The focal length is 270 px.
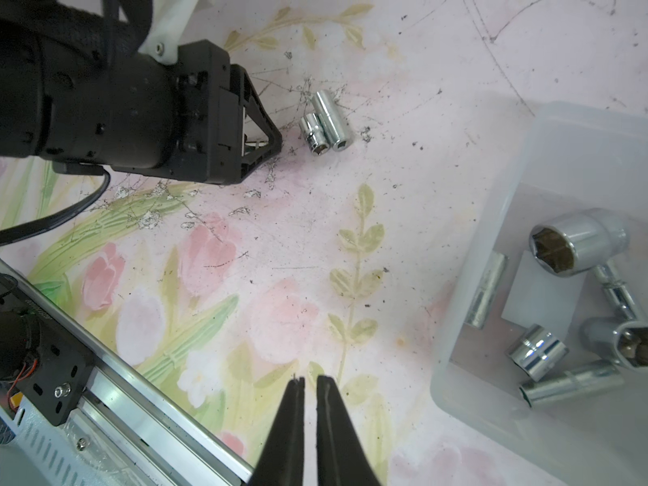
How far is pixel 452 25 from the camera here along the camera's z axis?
22.4 centimetres

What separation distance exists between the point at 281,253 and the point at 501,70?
0.215 meters

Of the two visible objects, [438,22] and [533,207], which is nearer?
[533,207]

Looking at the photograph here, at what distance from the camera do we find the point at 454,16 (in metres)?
0.225

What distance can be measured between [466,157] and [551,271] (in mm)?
89

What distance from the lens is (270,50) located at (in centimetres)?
26.2

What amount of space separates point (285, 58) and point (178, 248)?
0.659 feet

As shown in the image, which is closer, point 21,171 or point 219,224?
point 219,224

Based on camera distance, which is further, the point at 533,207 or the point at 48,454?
the point at 48,454

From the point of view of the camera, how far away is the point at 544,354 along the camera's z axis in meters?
0.168

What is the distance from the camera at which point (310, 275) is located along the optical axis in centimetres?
22.6

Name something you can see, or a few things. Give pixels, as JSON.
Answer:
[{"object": "storage box", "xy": [511, 176]}]

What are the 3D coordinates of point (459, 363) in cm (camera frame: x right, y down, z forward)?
(9.1, 7.7, 19.4)

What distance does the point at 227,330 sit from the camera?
0.237 m

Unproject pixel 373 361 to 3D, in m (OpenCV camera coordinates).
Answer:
(0.036, 0.082, 0.207)

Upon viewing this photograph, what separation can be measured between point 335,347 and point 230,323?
0.095 metres

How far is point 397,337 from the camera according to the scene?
206mm

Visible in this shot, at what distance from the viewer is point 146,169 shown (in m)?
0.162
